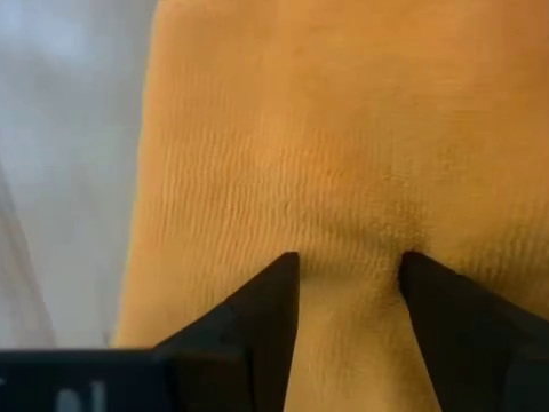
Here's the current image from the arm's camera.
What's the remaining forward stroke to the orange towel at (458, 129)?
Approx. 6 millimeters.

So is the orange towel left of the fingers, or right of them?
Right.

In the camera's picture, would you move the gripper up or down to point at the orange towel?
Up.

